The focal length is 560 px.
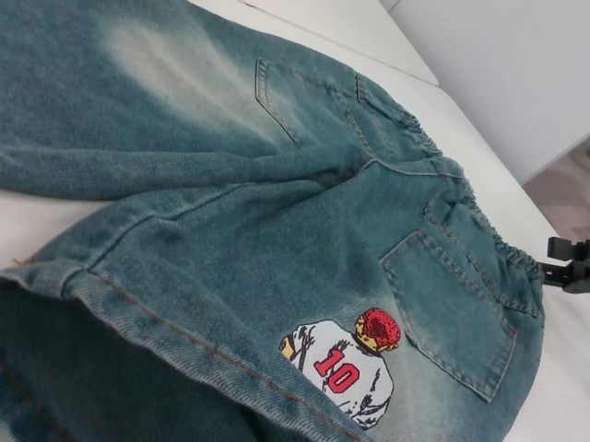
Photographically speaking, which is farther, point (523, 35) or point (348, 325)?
point (523, 35)

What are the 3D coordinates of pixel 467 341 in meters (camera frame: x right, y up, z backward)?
(0.130, -0.085, -0.410)

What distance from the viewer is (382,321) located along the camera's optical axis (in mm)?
328

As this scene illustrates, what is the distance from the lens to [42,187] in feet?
0.771

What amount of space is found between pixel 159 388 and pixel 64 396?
37 millimetres

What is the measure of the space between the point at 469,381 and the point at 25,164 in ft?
0.979

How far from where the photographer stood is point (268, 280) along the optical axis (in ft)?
0.983

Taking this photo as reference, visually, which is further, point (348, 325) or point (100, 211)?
point (348, 325)

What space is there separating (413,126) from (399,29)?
48.9 cm

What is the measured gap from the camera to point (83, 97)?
0.965 feet

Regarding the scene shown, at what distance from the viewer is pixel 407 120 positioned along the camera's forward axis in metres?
0.608

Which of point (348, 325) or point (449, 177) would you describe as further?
point (449, 177)

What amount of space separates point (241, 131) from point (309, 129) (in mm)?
91

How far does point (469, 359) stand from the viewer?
1.295 feet

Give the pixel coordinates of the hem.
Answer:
(139, 305)

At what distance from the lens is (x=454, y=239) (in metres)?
0.508

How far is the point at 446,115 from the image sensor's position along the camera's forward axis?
833 millimetres

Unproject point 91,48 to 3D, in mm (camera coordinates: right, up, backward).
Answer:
(-113, 101, -325)
